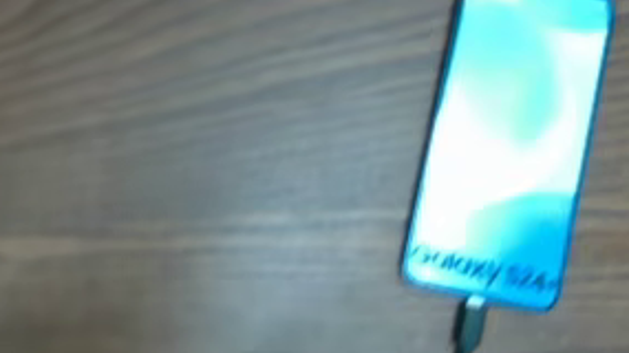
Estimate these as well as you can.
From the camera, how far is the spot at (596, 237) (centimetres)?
around 35.9 centimetres
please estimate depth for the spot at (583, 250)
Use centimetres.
around 35.7 centimetres
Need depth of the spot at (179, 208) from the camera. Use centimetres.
around 33.0 centimetres
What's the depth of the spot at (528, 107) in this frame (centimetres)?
around 35.6 centimetres
